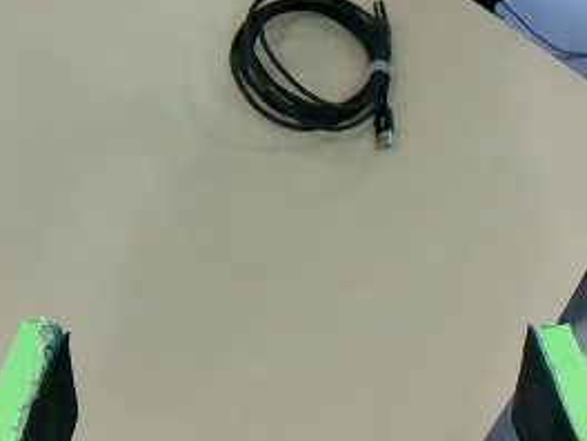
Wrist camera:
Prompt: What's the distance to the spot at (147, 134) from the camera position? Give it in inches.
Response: Roughly 23.5 in from the viewpoint.

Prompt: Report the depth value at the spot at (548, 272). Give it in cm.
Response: Somewhere near 60.3 cm.

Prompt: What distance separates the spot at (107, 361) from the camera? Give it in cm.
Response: 52.7 cm from the camera.

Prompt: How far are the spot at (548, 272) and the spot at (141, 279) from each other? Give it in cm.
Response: Roughly 30.6 cm.

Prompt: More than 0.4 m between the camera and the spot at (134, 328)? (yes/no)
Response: Yes.

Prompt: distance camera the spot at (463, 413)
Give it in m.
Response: The camera is 0.549 m from the spot at (463, 413).

